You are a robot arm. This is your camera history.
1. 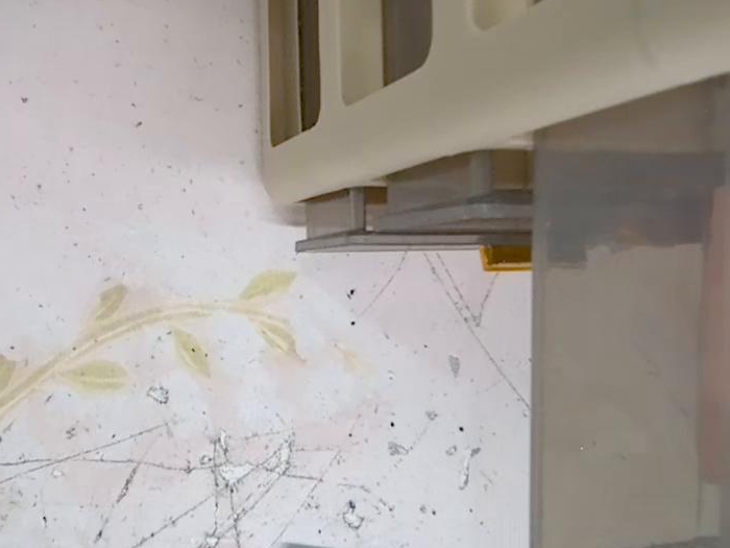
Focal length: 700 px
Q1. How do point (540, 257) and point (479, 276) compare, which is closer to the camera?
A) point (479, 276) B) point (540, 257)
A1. B)

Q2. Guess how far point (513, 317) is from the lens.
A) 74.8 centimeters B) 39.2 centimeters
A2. B)

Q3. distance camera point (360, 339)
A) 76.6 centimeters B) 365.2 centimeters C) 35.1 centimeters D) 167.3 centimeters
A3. C)

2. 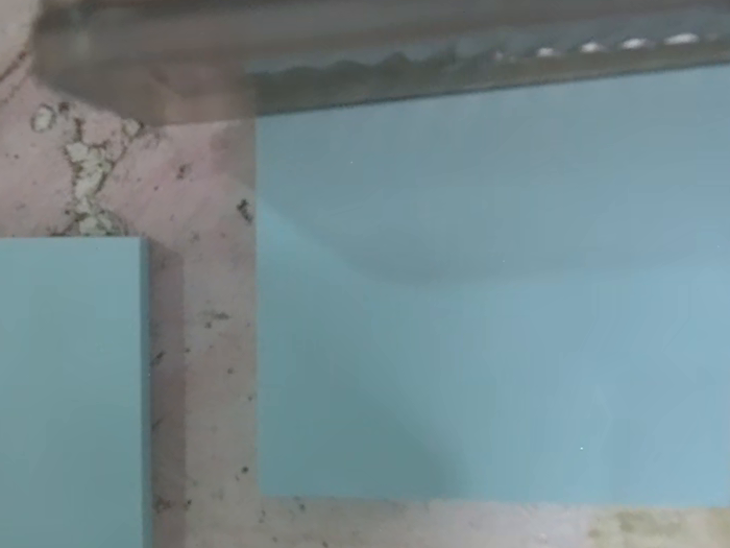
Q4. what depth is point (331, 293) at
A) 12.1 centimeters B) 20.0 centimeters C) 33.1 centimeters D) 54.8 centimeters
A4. A)

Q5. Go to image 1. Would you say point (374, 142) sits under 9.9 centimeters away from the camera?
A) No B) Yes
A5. A)

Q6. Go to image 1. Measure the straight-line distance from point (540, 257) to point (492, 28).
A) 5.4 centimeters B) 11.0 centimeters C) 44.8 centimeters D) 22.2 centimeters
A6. A)

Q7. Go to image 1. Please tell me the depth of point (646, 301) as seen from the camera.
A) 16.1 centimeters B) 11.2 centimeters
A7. A)

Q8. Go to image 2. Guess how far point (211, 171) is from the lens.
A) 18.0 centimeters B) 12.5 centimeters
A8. B)

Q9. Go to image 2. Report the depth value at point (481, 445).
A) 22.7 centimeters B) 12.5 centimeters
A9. B)

